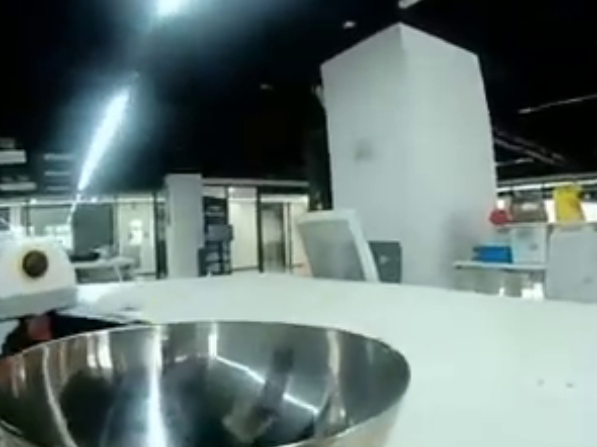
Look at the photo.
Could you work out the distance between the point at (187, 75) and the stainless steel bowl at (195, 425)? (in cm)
425.1 cm.
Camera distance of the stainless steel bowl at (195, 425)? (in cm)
20.9 cm.
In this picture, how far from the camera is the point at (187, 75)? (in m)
4.012 m.
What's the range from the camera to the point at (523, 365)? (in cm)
43.1 cm.
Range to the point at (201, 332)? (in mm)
251 mm.
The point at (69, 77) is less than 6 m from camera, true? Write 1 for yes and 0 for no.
1
